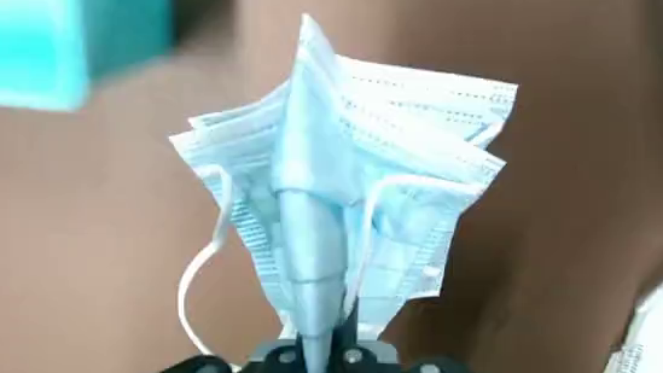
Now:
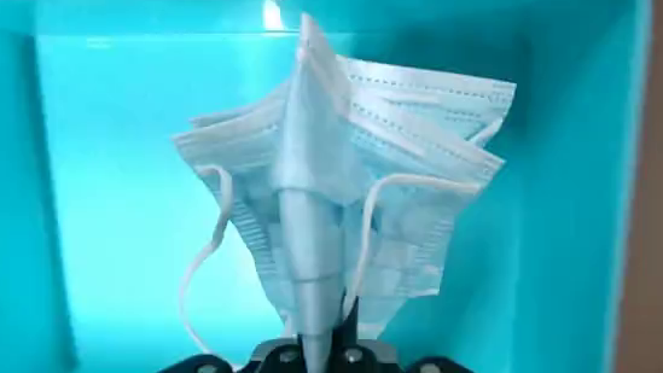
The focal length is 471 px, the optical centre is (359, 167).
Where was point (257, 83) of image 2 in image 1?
out of view
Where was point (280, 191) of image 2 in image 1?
moved
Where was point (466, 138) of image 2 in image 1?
moved
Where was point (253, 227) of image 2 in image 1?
moved
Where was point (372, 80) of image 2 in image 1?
moved
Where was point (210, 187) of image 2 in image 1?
moved
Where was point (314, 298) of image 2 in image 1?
moved
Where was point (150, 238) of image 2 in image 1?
out of view
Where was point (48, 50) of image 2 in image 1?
out of view
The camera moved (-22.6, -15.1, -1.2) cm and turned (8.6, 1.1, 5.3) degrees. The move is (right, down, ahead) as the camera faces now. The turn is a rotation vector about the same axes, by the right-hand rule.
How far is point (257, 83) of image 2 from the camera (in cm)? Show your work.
Match in image 1: out of view, so can't triangulate
Depth by eye ≈ 27.9 cm
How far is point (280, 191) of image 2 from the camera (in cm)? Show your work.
Match in image 1: it moved, so can't triangulate
Depth by eye ≈ 12.1 cm
